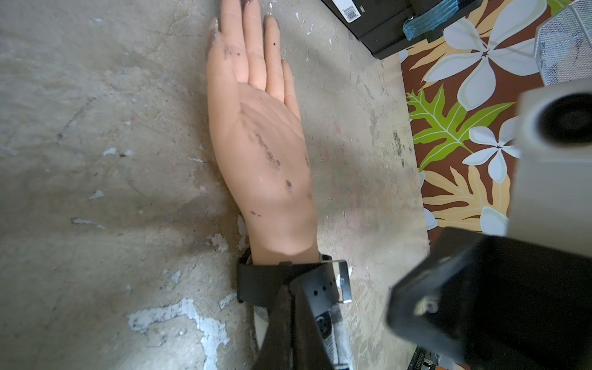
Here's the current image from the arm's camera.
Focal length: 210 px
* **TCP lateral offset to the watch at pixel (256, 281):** Left 2.1 cm
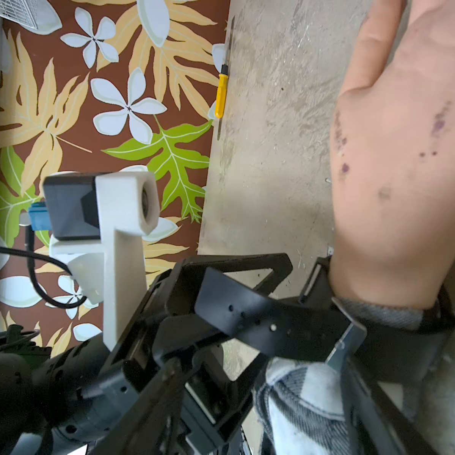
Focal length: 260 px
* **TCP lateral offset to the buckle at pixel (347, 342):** Right 3.1 cm
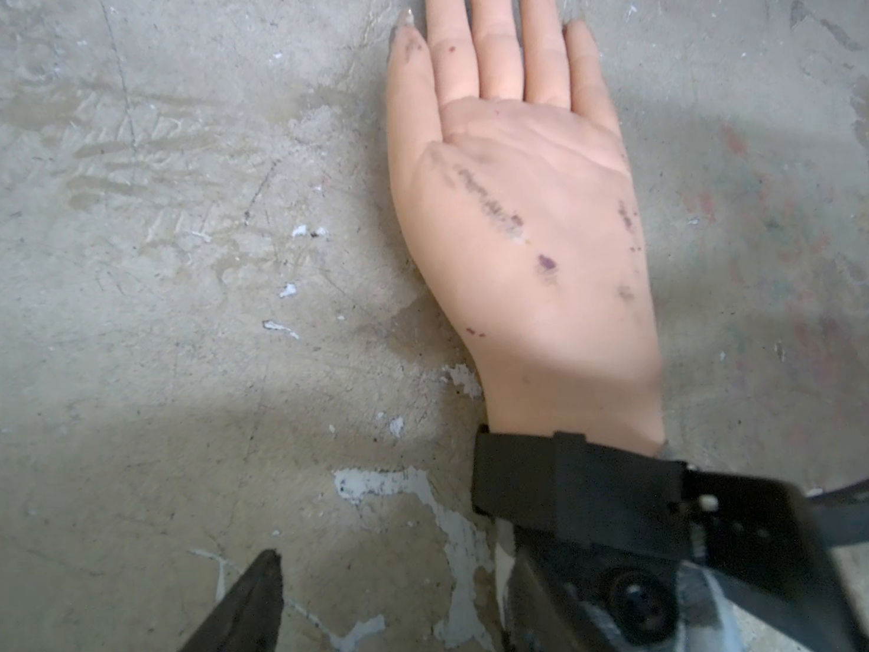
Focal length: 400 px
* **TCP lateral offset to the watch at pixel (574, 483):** Right 4.1 cm
